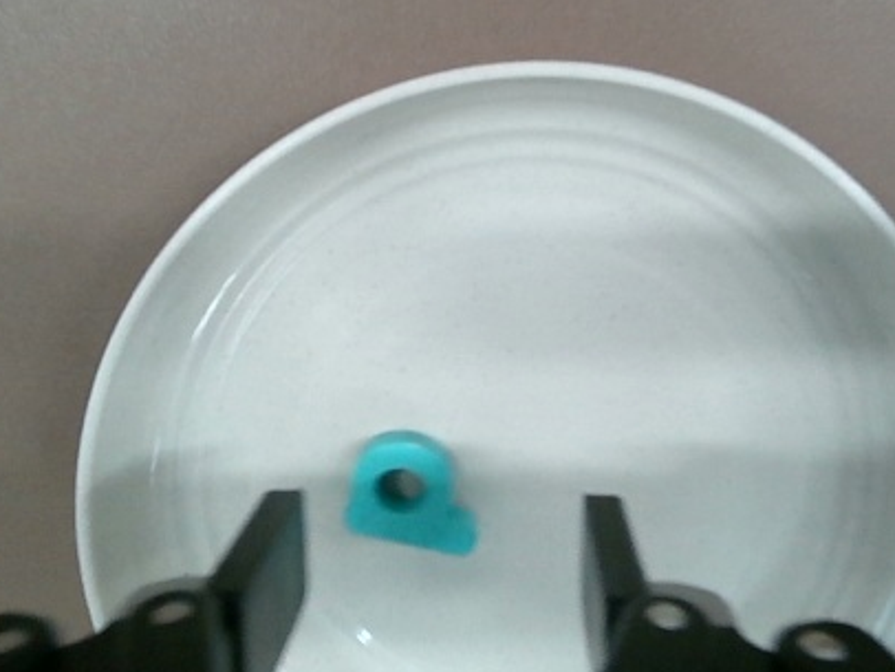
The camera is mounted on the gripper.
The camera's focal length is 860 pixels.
[request] According to the camera on the gripper, do we move up or down to point at the beige plate at (677,274)?
[reply] Up.
[request] left or right to line up w/ the beige plate at (677,274)?
[reply] Right.
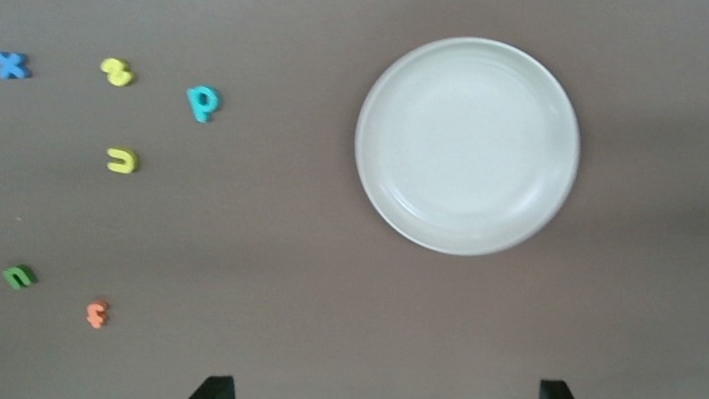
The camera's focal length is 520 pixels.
[request] According to the camera on the gripper, do we move up or down to point at the beige plate at (465,143)?
[reply] Up.
[request] left or right to line up w/ the beige plate at (465,143)?
[reply] Right.
